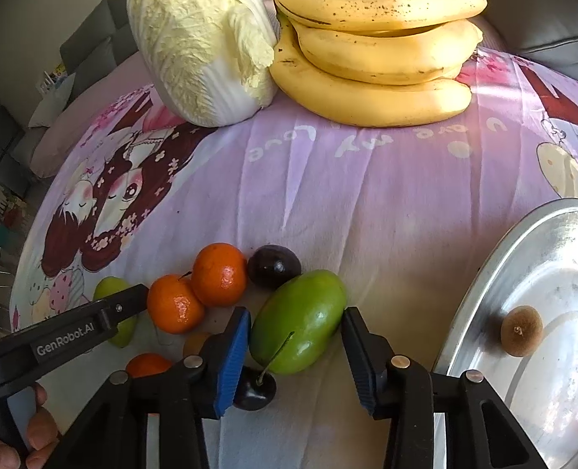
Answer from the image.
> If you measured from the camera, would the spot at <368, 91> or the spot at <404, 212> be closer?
The spot at <404, 212>
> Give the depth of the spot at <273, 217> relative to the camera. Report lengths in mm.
About 163 mm
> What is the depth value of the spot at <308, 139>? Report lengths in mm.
About 185 mm
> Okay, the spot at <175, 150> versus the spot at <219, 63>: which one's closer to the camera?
The spot at <219, 63>
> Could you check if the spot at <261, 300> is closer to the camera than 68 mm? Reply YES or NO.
NO
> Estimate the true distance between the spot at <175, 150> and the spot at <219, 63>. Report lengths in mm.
About 118 mm
